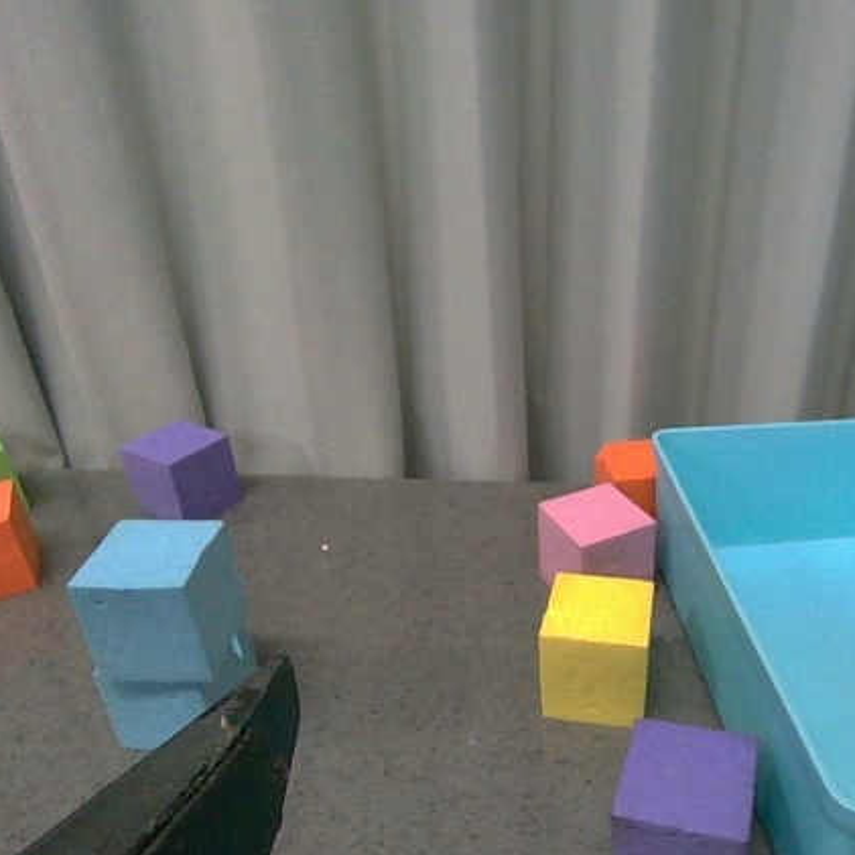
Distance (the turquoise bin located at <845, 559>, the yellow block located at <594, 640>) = 270 mm
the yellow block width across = 59 mm
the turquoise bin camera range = 606 mm
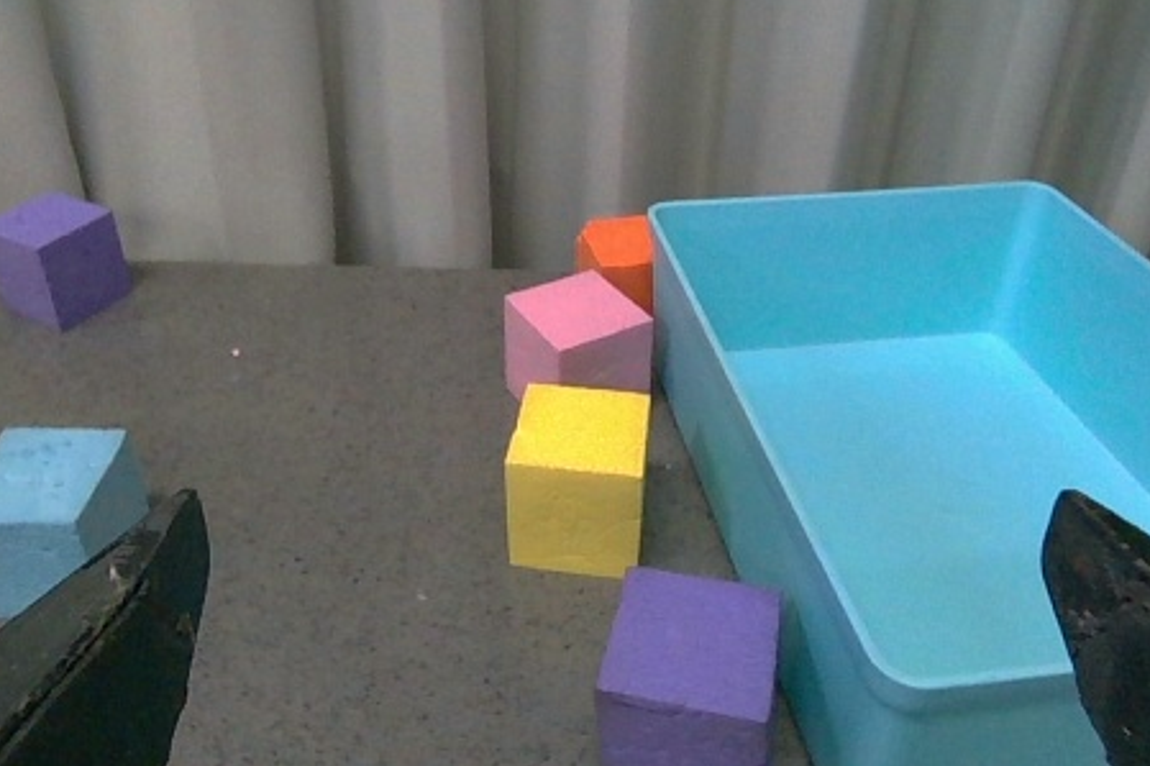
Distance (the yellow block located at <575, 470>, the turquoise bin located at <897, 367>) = 270 mm
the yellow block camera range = 428 mm
